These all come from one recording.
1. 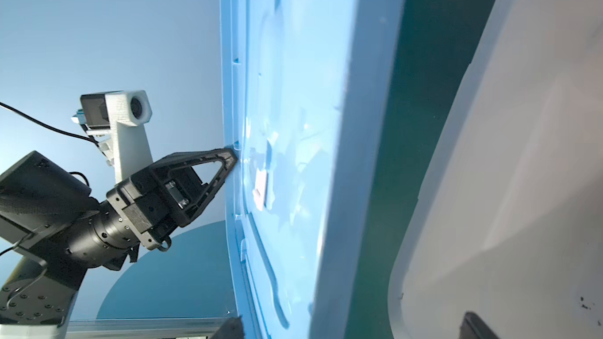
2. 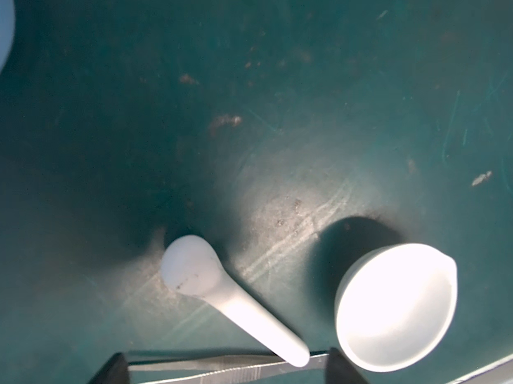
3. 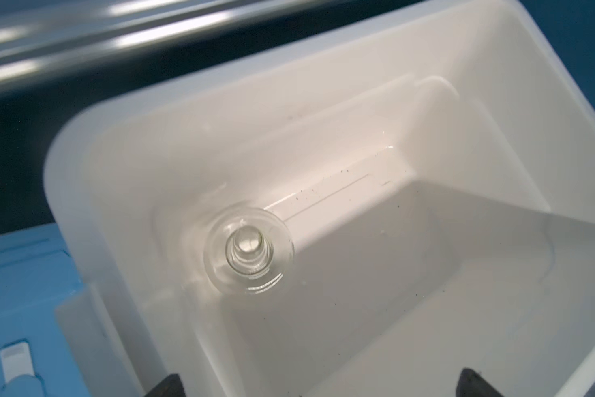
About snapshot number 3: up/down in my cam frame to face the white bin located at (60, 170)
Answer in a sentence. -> Move up in the image.
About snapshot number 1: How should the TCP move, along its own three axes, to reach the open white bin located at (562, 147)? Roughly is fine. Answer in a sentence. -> I'd say 149 mm to the right, 4 mm up and 120 mm forward.
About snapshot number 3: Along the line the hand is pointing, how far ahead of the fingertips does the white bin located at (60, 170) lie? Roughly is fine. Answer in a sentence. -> It's 50 mm.
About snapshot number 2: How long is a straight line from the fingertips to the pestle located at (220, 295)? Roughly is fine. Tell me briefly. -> My estimate: 39 mm.
